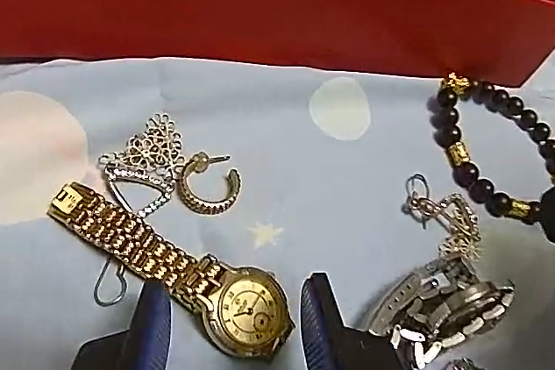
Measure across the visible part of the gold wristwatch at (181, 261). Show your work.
Physical span ≈ 6.5 cm
Edges: (84, 185), (282, 341)
Span in pixels = √((282 − 84)² + (341 − 185)²) = 252 px
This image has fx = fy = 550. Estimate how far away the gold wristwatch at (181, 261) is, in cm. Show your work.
Depth = focal length × physical span ÷ span in pixels = 550 × 6.5 ÷ 252 = 14.2 cm
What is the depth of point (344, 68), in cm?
18.8
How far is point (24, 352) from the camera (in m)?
0.115
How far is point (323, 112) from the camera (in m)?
0.179
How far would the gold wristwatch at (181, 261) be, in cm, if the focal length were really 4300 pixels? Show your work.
Depth = focal length × physical span ÷ span in pixels = 4300 × 6.5 ÷ 252 = 110.9 cm
